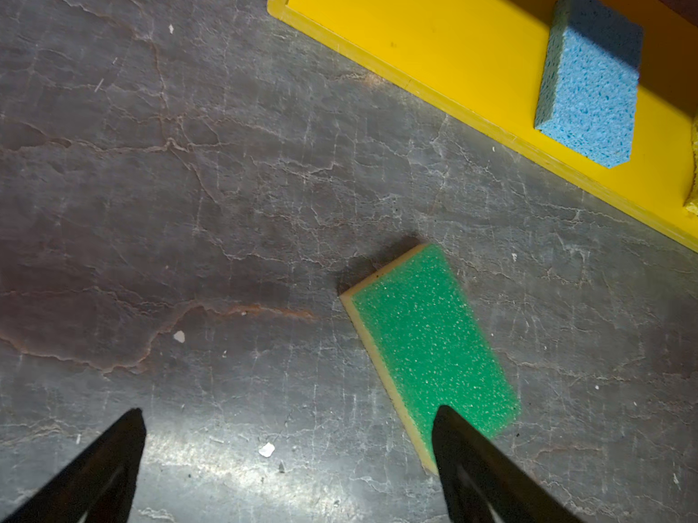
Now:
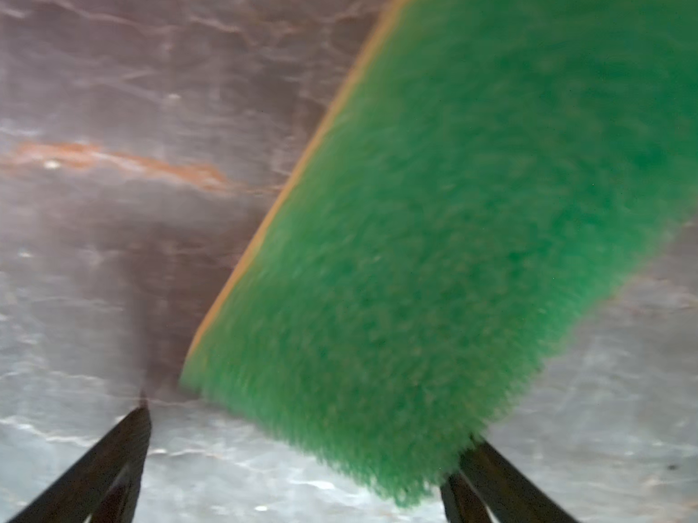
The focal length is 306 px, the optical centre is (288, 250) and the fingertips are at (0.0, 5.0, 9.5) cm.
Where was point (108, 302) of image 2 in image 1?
[260, 377]
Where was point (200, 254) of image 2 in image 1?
[304, 348]
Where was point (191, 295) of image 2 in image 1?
[298, 369]
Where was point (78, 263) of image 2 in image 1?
[248, 358]
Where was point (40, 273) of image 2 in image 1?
[229, 365]
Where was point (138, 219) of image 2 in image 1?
[278, 334]
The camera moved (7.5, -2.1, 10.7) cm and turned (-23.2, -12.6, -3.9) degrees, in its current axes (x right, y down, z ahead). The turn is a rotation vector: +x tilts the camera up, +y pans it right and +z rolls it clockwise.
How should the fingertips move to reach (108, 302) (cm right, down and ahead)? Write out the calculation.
In image 1: (260, 377)
Lens distortion: small
With the camera's turn undone = (260, 377) rotated by (23.2, 12.6, 3.9) degrees = (324, 246)
Shift in x = 324 - 108 = 216 px
Pixels from centre = 324 - 288 = 36 px
Depth = (focal length * move right - pixels from centre * move ahead) / shift = (306 * 7.5 - 36 * 10.7) / 216 = (2295 - 385.2) / 216 = 1909.8 / 216 = 8.8 cm
Right of the camera = (x - centre x) * depth / focal length = (108 - 288) * 8.8 / 306 = -5.2 cm
Down from the camera = (y - centre y) * depth / focal length = (302 - 250) * 8.8 / 306 = 1.5 cm
Offset = (right, down, depth) - fingertips = (-5.2, 1.5, 8.8) - (0.0, 5.0, 9.5) = (-5.2, -3.5, -0.7) cm
Would the fingertips close on that exact spot? no
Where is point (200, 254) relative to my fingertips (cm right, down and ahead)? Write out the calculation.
In image 1: (304, 348)
Lens distortion: small
With the camera's turn undone = (304, 348) rotated by (23.2, 12.6, 3.9) degrees = (369, 225)
Shift in x = 369 - 200 = 169 px
Pixels from centre = 369 - 288 = 81 px
Depth = (focal length * move right - pixels from centre * move ahead) / shift = (306 * 7.5 - 81 * 10.7) / 169 = (2295 - 866.7) / 169 = 1428.3 / 169 = 8.5 cm
Right of the camera = (x - centre x) * depth / focal length = (200 - 288) * 8.5 / 306 = -2.4 cm
Down from the camera = (y - centre y) * depth / focal length = (254 - 250) * 8.5 / 306 = 0.1 cm
Offset = (right, down, depth) - fingertips = (-2.4, 0.1, 8.5) - (0.0, 5.0, 9.5) = (-2.4, -4.9, -1.0) cm
Would the fingertips close on that exact spot? no
